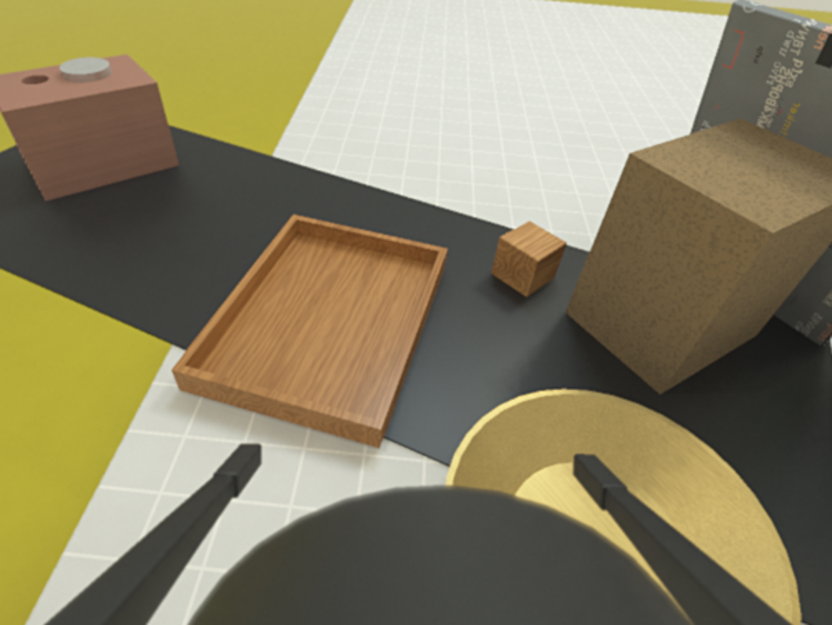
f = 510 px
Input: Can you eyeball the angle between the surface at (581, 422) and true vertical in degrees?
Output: 54
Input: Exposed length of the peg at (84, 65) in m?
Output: 0.006
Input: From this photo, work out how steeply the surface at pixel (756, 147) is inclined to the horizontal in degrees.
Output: 0
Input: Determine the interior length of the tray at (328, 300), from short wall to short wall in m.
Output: 0.147
